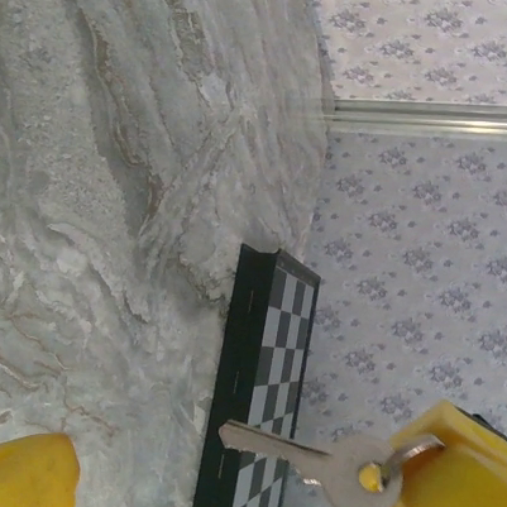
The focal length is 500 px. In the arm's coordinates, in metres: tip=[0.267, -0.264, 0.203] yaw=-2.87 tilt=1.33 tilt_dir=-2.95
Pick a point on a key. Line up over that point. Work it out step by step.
Key: at (335, 467)
Going straight down, the gripper lands at: (321, 458)
Gap right in the image ≈ 0.006 m
Gap up in the image ≈ -0.011 m
Image right, in the arm's axes = (cos(yaw), sin(yaw)) = (cos(-2.87), sin(-2.87)) = (-0.963, -0.268)
Image up, in the arm's axes = (-sin(yaw), cos(yaw)) = (0.268, -0.963)
Move = gap right · image right + gap up · image up = 0.006 · (-0.963, -0.268) + (-0.011) · (0.268, -0.963) = (-0.009, 0.009) m
New position = tip + move = (0.267, -0.264) + (-0.009, 0.009) = (0.258, -0.255) m
Length of the move = √((-0.009)² + 0.009²) = 0.013 m
Lined up before the move (within 0.02 m)? 0.013 < 0.02, so yes
